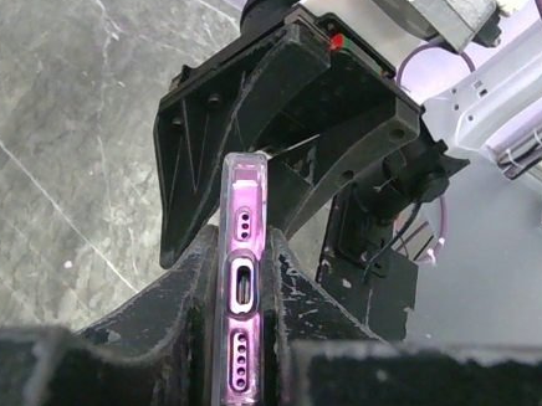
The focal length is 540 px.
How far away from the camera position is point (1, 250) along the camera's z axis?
1.409 feet

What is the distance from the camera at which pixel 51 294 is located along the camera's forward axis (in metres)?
0.431

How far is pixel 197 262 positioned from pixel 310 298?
29 mm

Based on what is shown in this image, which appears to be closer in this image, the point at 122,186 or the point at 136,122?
the point at 122,186

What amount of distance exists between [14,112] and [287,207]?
1.177ft

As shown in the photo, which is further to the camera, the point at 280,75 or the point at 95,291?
the point at 95,291

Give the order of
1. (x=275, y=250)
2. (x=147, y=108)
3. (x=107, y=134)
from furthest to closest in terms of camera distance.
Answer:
(x=147, y=108) → (x=107, y=134) → (x=275, y=250)

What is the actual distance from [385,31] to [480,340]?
0.519 metres

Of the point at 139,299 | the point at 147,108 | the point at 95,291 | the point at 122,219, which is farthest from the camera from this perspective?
the point at 147,108

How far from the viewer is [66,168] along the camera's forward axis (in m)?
0.496

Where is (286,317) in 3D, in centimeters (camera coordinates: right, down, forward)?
(0.2, 1.8, 8.5)

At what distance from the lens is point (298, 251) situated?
1.911 feet

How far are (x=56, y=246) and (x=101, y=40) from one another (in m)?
0.272

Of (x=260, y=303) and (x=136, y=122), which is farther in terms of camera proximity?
(x=136, y=122)

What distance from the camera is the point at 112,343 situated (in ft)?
0.240

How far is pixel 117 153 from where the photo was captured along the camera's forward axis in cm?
53.4

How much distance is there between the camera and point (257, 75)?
21.7 cm

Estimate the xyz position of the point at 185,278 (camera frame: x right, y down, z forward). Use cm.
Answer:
(-1.6, 1.4, 10.3)

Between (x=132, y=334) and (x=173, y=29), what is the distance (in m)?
0.657

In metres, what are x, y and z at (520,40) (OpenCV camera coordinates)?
(0.236, -0.154, 0.498)

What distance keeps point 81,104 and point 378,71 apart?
1.297ft

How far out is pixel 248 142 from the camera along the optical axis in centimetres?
23.4

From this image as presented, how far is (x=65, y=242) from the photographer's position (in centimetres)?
45.9
